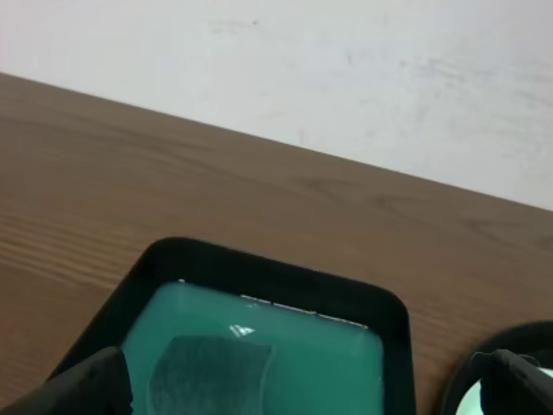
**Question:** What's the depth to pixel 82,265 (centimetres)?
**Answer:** 34.3 centimetres

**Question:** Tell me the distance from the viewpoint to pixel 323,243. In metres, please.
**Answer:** 0.423 metres

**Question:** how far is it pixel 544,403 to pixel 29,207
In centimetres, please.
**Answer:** 41.0 centimetres

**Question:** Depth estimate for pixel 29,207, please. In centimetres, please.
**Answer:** 39.0 centimetres

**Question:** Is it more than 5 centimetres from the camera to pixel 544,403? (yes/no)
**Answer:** yes

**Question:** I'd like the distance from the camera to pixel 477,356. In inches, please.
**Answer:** 12.1 inches

